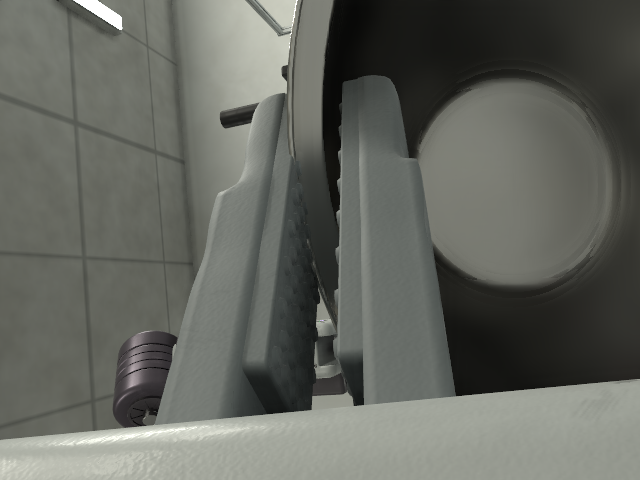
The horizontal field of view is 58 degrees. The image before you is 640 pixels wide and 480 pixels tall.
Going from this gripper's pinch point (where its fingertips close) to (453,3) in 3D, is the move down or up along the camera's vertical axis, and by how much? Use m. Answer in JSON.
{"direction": "up", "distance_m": 0.046}

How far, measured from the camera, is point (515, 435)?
0.044 metres

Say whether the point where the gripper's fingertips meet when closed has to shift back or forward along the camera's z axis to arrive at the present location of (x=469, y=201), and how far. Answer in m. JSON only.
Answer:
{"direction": "forward", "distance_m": 0.094}

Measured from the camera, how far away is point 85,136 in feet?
8.510

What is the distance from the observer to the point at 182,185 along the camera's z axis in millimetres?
3325

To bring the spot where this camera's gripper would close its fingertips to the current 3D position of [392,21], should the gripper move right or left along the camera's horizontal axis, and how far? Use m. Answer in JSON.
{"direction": "right", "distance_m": 0.020}

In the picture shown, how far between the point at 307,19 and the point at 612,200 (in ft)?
0.606

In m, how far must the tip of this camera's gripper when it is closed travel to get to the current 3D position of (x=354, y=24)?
0.029

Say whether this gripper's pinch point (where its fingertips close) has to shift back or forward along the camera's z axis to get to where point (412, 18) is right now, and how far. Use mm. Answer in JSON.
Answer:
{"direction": "forward", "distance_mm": 51}

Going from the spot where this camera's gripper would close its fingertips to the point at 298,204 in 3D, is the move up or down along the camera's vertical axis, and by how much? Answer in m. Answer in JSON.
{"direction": "down", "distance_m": 0.030}

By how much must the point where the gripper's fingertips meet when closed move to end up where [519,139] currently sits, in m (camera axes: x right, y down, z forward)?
(0.079, -0.005, 0.097)

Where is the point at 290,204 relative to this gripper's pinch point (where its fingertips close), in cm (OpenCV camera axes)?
(-0.8, 3.1, -4.5)

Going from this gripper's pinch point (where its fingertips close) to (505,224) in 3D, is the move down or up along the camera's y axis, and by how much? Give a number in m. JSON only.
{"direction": "down", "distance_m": 0.030}

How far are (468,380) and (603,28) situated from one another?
14.2 cm

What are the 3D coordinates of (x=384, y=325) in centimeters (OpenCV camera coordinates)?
(0.8, 1.0, 7.0)

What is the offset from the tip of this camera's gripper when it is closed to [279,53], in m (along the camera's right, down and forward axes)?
(-0.230, -1.006, 3.092)

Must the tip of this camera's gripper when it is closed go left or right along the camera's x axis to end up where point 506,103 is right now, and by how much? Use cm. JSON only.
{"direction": "right", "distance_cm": 7.3}

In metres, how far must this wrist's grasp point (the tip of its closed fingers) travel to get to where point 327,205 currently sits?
0.045

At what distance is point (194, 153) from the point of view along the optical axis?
336.5 cm

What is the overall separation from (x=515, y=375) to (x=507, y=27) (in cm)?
12.9
